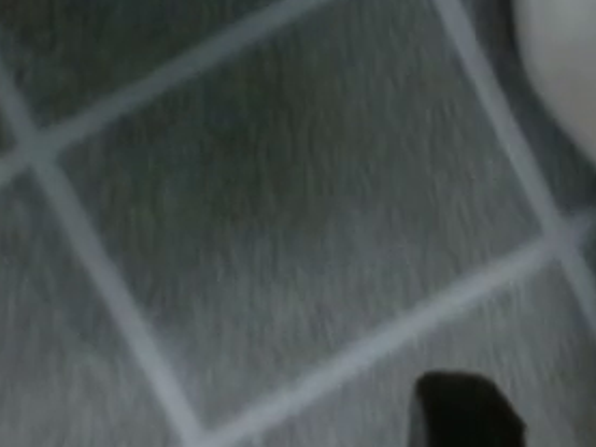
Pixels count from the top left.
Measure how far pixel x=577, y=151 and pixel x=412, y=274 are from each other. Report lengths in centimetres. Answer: roughly 2.6 centimetres
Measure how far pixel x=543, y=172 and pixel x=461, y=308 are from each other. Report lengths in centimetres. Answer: roughly 2.0 centimetres
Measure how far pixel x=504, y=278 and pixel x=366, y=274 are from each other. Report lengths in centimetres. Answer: roughly 1.8 centimetres
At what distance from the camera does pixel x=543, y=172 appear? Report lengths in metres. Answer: 0.166 metres.
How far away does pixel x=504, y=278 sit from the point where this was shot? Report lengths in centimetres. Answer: Roughly 16.6 centimetres from the viewpoint.
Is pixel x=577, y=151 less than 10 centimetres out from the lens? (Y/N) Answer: N
